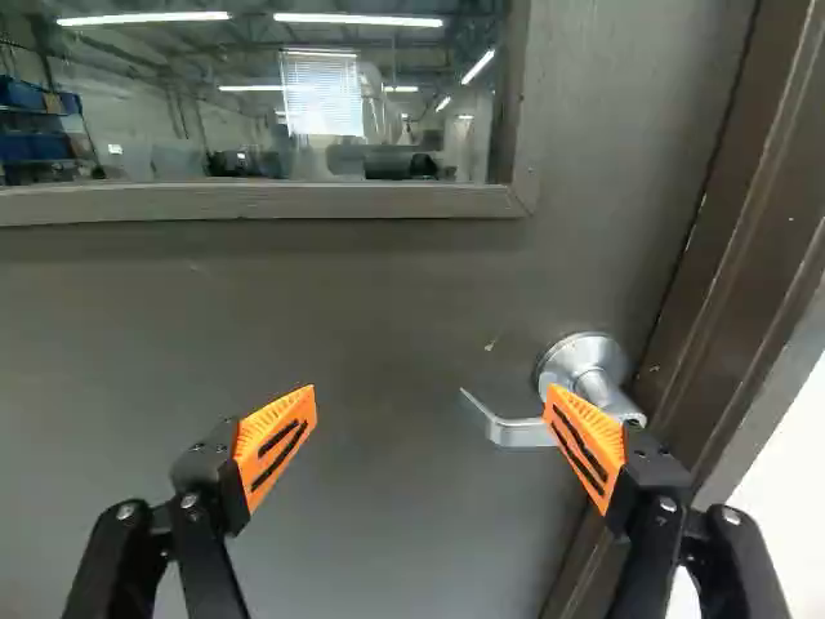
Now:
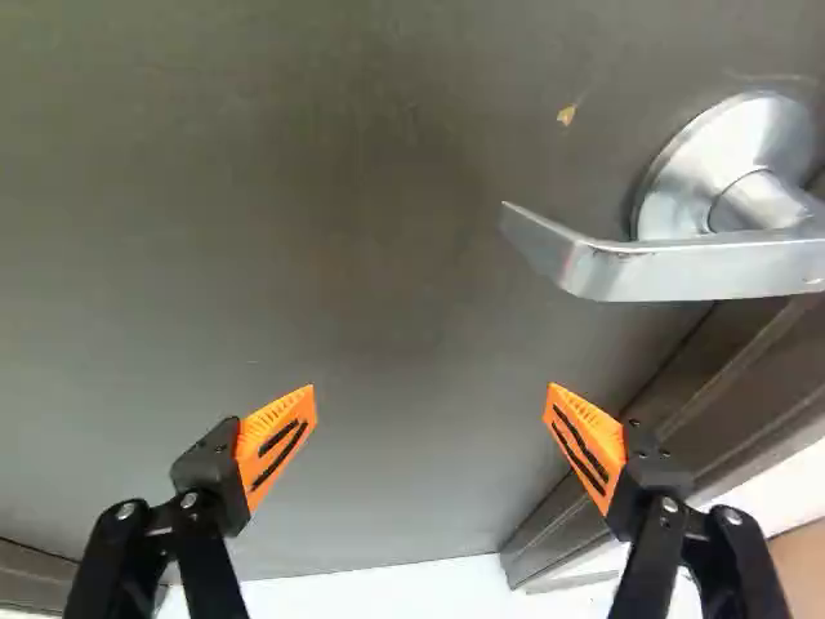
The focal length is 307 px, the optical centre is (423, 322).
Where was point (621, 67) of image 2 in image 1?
[514, 323]
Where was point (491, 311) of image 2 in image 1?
[464, 436]
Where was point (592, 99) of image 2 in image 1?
[502, 335]
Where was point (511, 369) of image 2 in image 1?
[483, 477]
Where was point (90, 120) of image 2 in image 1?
[261, 346]
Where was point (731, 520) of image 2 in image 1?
on the gripper
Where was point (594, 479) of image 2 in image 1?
on the gripper
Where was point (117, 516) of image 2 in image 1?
on the gripper
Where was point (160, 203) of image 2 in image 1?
[281, 380]
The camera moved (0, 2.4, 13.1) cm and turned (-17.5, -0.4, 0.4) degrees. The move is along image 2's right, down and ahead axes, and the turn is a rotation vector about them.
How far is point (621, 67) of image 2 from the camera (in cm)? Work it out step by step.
Same point in image 1: (514, 323)
Lens distortion: small
Without the rotation = (514, 323) rotated by (17.5, 0.4, -0.4) degrees = (520, 226)
Disparity in y = 226 - 67 = 159 px
Pixels from centre = 226 - 322 = -96 px
Depth = (focal length * move down - pixels from centre * move ahead) / disparity = (307 * 2.4 - (-96) * 13.1) / 159 = (736.8 - (-1257.6)) / 159 = 1994.4 / 159 = 12.5 cm
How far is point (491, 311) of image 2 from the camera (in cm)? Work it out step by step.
Same point in image 1: (464, 436)
Lens distortion: small
Without the rotation = (464, 436) rotated by (17.5, 0.4, -0.4) degrees = (464, 337)
Disparity in x = 464 - 491 = -27 px
Pixels from centre = 464 - 423 = 41 px
Depth = (focal length * move right - pixels from centre * move ahead) / disparity = (307 * 0 - 41 * 13.1) / (-27) = (0 - 537.1) / (-27) = -537.1 / (-27) = 19.9 cm
